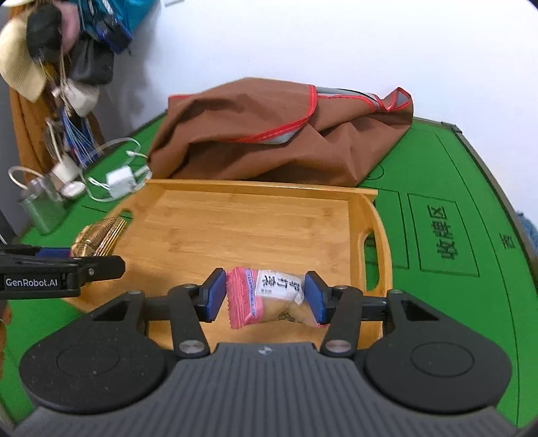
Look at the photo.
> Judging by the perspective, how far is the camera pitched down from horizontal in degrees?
43°
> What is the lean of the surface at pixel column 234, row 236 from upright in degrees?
90°
